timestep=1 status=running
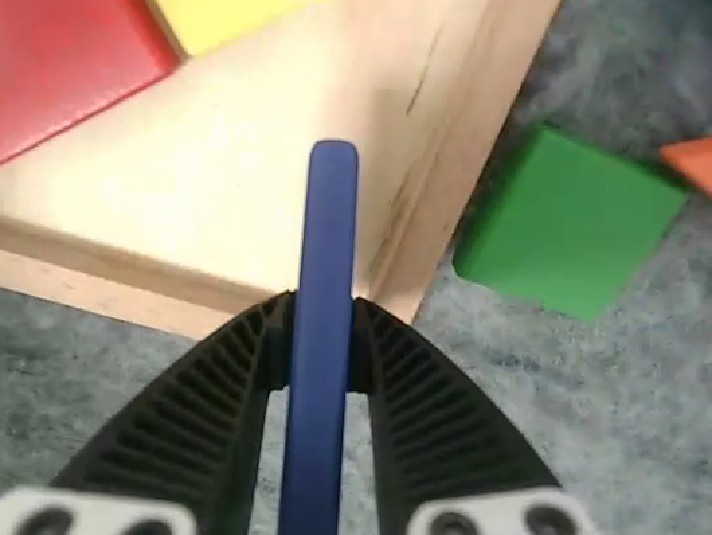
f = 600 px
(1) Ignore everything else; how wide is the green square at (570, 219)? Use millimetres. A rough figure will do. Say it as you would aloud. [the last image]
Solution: Thirty-six millimetres.
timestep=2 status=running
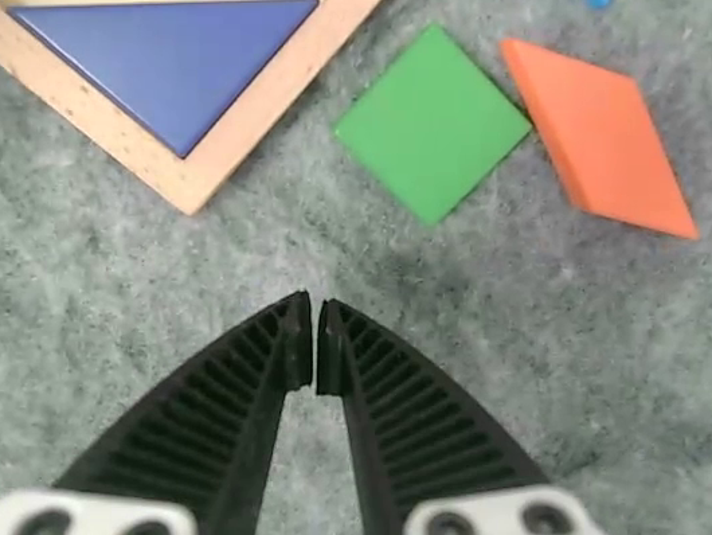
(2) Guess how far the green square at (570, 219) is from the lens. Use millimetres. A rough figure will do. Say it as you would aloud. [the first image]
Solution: One hundred twenty-six millimetres.
